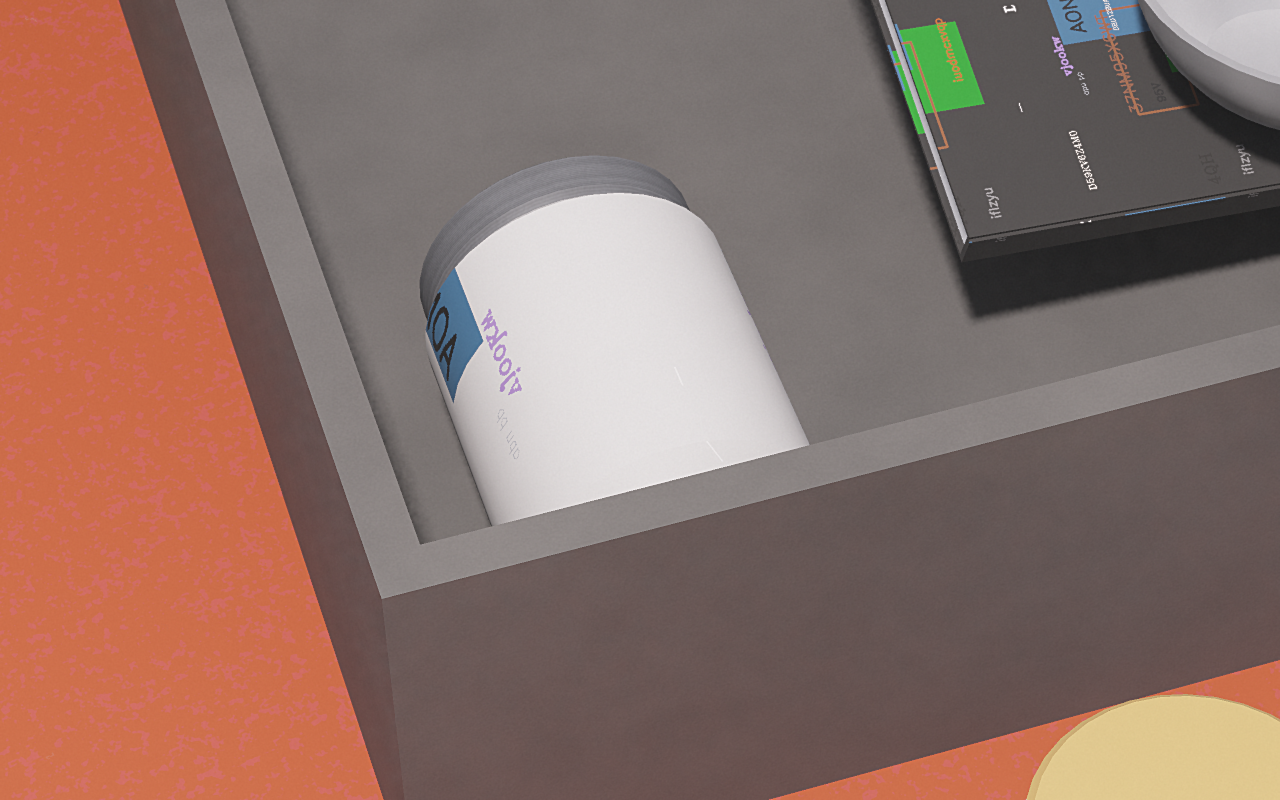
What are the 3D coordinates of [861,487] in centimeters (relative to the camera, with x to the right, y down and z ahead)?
(5.1, 2.0, 88.5)

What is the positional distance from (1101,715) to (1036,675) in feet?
0.342

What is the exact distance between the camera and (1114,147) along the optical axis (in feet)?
3.362

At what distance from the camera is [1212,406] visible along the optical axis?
903 millimetres

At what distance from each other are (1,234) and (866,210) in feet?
0.816

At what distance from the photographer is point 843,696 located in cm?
94.4

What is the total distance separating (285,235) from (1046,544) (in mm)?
199

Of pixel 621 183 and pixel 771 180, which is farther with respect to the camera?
pixel 771 180

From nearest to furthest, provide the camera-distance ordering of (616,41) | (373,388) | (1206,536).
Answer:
(1206,536)
(373,388)
(616,41)

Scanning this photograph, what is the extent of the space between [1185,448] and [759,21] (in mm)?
284

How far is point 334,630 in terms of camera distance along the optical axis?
98.7 centimetres

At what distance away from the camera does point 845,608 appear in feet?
3.010

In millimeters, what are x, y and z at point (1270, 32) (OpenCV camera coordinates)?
(172, -100, 1042)

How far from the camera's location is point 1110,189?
40.09 inches

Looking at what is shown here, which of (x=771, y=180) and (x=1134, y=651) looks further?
(x=771, y=180)

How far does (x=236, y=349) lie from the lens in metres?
1.064

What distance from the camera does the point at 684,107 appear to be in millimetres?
1126
